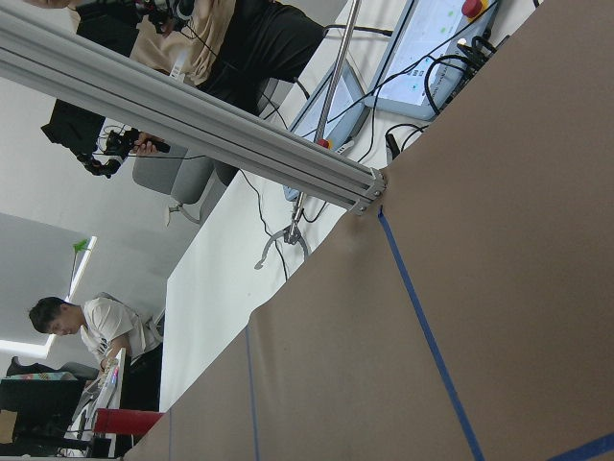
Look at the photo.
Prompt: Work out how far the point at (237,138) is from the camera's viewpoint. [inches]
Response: 20.4 inches.

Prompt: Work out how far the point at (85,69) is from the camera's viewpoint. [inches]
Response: 17.1 inches.

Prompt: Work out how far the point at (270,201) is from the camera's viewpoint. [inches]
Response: 46.7 inches.

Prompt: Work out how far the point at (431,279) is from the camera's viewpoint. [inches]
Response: 20.2 inches.

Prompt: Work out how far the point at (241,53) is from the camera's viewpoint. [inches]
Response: 59.2 inches.

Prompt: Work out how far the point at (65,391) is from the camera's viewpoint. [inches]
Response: 76.8 inches.

